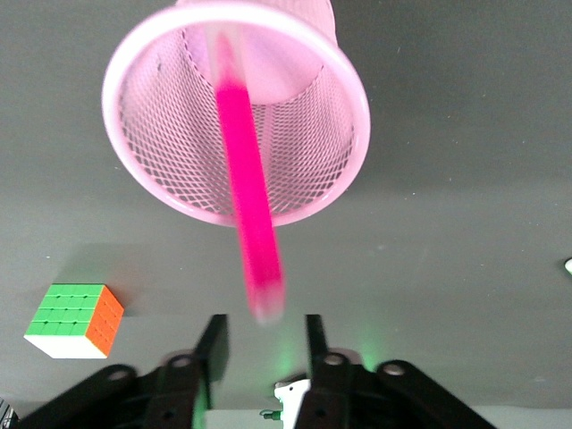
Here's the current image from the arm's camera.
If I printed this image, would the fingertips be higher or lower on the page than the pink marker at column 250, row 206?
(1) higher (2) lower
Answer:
(2) lower
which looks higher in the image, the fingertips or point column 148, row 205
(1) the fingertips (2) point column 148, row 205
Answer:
(2) point column 148, row 205
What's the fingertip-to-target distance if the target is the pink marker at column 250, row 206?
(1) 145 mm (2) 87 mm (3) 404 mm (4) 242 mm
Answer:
(2) 87 mm
